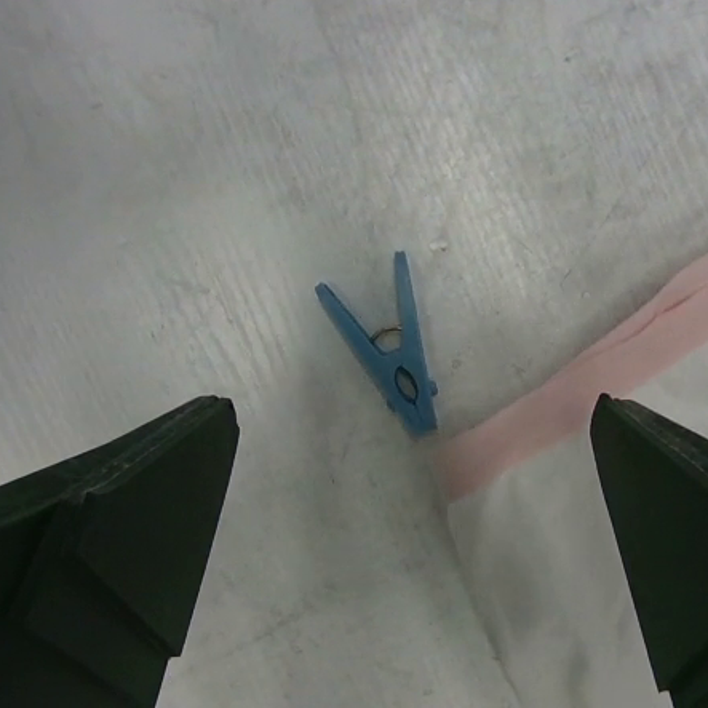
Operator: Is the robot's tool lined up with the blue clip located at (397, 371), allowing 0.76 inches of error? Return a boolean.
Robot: false
